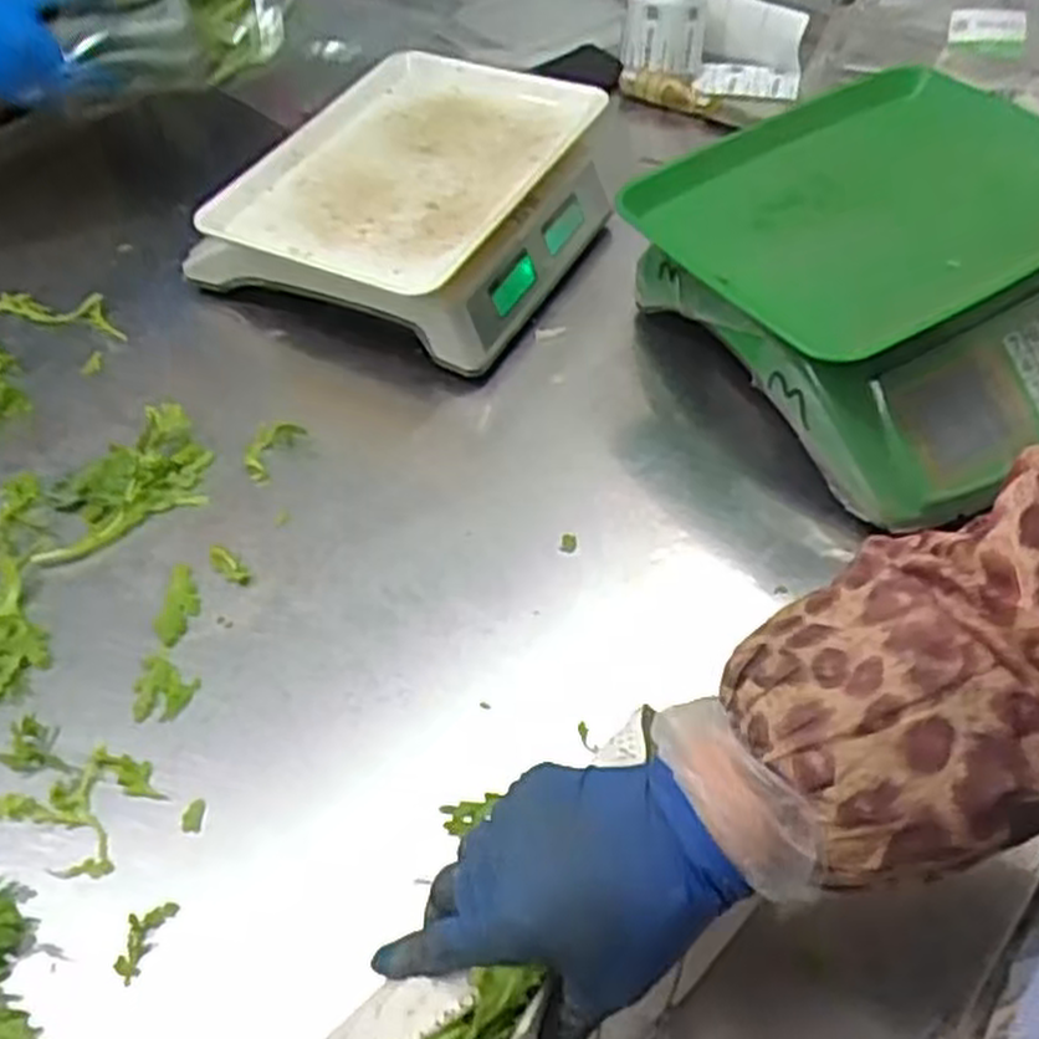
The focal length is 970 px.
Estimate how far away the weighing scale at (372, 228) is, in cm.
77.1
